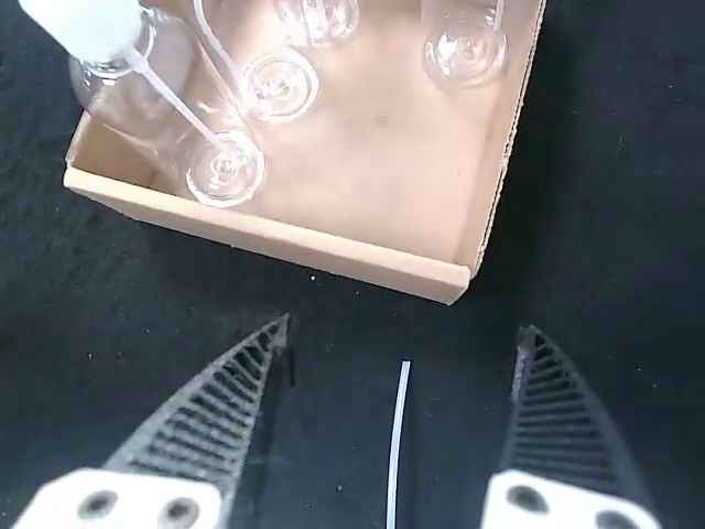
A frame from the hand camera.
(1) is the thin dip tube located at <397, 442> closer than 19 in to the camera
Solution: yes
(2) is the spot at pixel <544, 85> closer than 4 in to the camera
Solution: no
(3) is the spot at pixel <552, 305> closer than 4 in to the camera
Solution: no
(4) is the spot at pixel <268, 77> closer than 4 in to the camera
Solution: no
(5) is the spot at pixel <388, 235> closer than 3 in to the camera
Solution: no
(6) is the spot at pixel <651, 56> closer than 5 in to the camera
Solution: no
